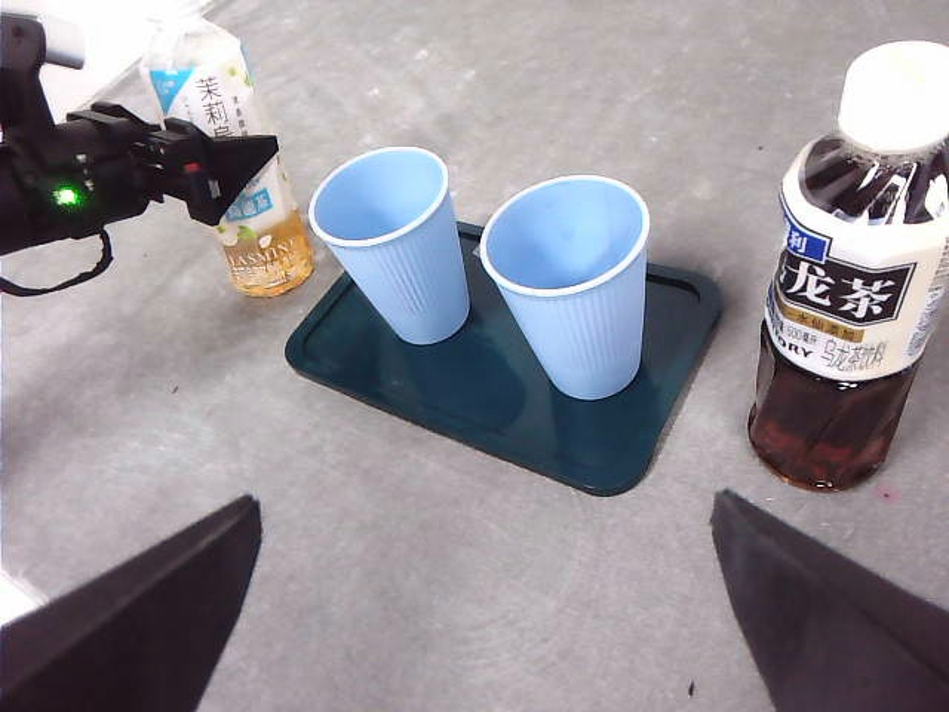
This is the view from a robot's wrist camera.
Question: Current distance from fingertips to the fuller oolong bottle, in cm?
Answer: It's 16.2 cm.

